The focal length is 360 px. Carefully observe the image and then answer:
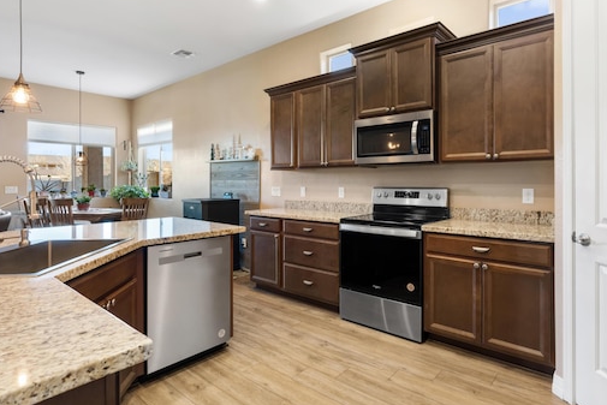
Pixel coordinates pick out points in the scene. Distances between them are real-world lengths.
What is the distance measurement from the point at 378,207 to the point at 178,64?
3783 mm

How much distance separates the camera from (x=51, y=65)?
17.1 feet

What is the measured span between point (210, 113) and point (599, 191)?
4911 mm

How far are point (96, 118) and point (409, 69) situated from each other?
6348 millimetres

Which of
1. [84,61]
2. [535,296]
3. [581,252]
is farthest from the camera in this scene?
[84,61]

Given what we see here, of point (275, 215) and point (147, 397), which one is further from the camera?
point (275, 215)

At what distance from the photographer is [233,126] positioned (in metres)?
5.07

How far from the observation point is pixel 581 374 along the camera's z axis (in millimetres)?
1889

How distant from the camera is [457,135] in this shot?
271 centimetres

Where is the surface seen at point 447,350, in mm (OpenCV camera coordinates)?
(1042, 1060, 2598)

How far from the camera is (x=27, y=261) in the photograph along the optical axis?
1793 mm

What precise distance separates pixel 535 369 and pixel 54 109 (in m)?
7.65

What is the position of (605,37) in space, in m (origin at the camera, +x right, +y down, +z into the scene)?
(1.48, -0.81, 1.68)

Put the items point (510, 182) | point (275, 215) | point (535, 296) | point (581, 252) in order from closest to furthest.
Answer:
point (581, 252) < point (535, 296) < point (510, 182) < point (275, 215)

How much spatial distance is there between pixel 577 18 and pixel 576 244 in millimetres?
1197

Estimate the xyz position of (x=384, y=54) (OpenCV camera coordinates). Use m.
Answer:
(0.70, -1.28, 2.99)

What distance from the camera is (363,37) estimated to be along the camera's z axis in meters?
3.61

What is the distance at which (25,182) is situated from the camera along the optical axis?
6.16m

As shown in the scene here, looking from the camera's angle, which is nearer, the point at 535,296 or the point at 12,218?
the point at 535,296

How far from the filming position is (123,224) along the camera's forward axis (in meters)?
2.73

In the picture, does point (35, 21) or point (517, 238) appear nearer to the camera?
point (517, 238)

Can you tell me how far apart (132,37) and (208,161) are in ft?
6.15

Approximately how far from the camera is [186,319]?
234 cm
